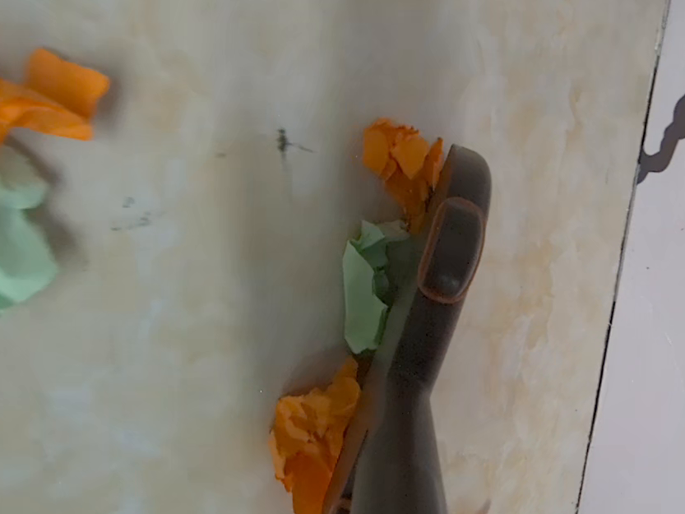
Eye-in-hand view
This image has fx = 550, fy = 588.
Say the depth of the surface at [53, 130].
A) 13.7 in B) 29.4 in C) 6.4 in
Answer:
C
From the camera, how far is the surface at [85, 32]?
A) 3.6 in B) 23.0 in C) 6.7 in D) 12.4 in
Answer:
C
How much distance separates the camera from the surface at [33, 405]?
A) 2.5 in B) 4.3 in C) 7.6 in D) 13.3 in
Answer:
C
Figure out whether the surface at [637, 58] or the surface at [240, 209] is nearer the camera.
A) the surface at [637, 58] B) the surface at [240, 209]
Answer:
B
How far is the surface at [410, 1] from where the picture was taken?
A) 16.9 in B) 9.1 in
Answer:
B
